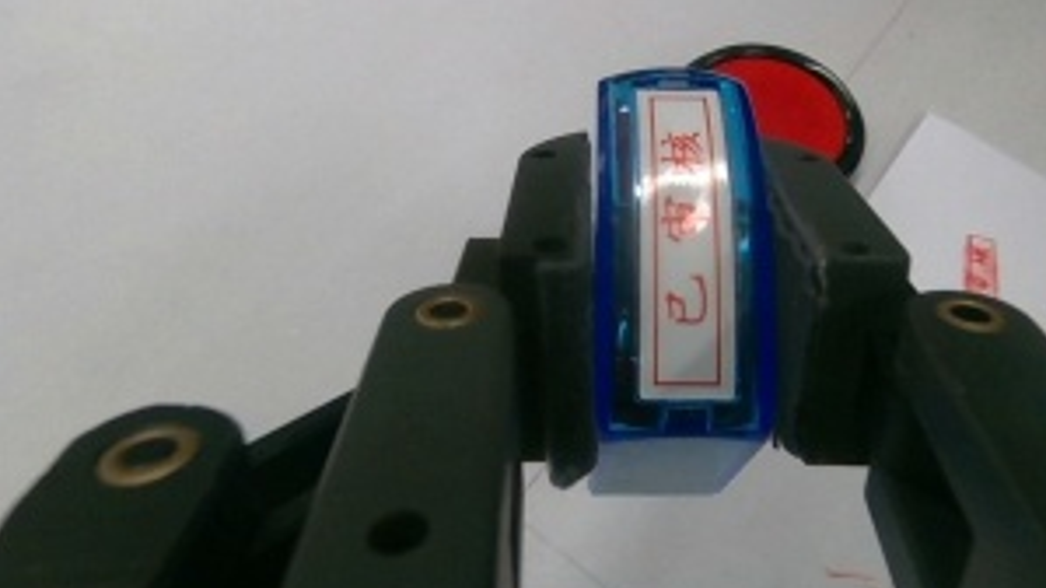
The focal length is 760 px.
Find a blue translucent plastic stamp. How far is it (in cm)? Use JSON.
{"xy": [683, 292], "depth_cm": 9.7}
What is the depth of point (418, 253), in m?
0.239
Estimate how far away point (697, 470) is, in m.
0.111
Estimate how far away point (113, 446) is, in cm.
6.2
